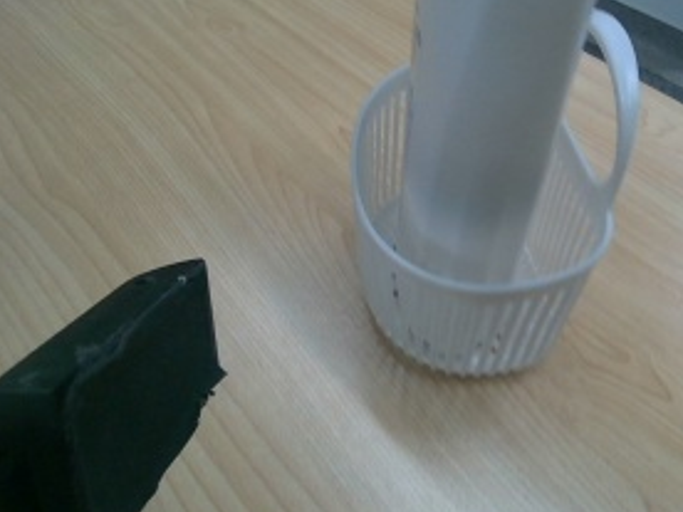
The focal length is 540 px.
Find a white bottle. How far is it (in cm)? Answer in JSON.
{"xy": [506, 1], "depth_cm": 12.8}
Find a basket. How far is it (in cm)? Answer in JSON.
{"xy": [476, 327], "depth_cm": 22.0}
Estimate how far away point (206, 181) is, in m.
0.328
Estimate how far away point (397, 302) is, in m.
0.228
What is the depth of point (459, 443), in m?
0.238
